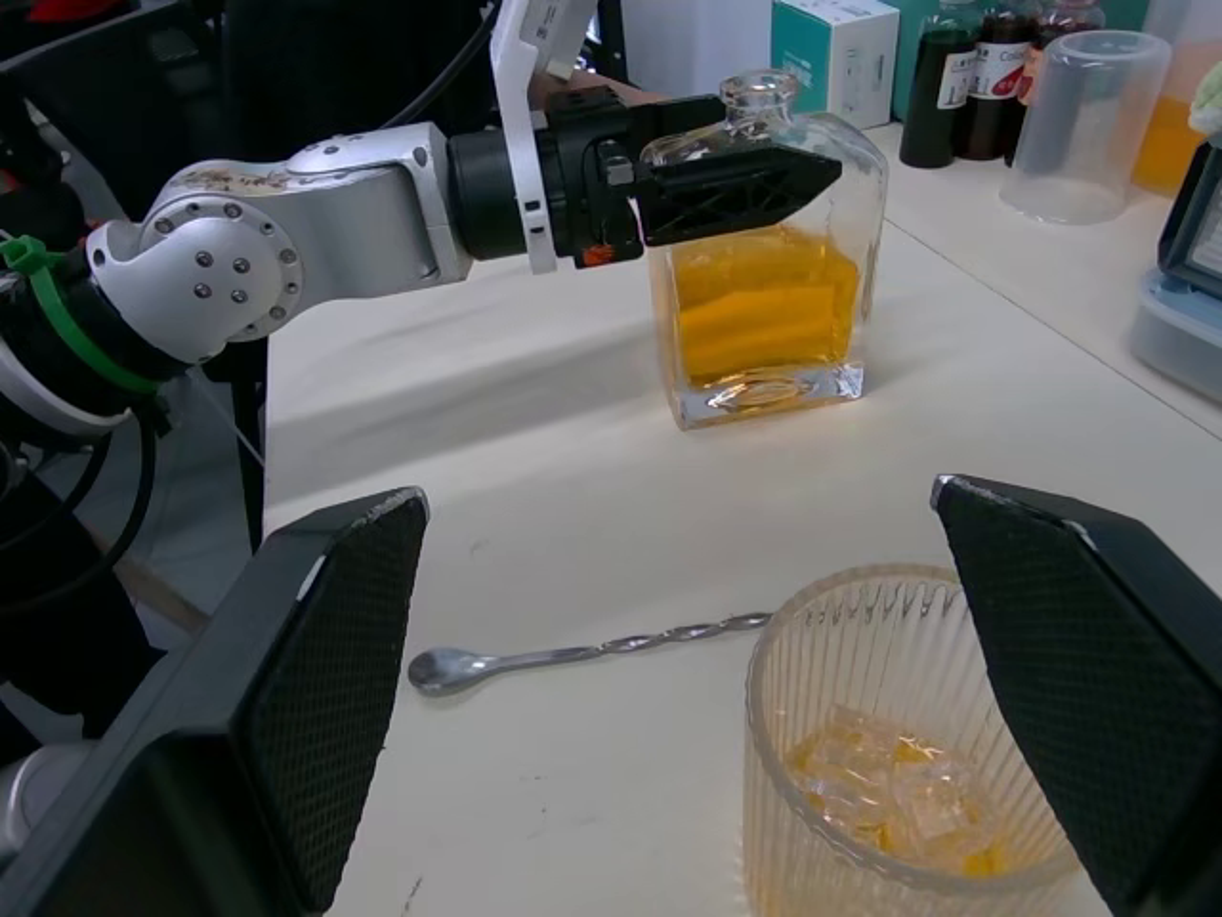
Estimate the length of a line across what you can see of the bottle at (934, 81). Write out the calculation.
Real size: about 3.7 cm
Edge pixels: (913, 78), (969, 88)
Size in pixels = sqrt((969 - 913)^2 + (88 - 78)^2) = 57 px
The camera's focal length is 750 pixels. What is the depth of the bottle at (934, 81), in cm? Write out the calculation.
Depth = focal length * real size / size in pixels = 750 * 3.7 / 57 = 48.7 cm
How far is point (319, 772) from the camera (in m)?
0.067
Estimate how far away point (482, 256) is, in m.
0.288
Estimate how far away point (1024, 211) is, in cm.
46.3
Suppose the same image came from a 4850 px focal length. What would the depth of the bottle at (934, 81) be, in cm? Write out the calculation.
Depth = focal length * real size / size in pixels = 4850 * 3.7 / 57 = 314.8 cm
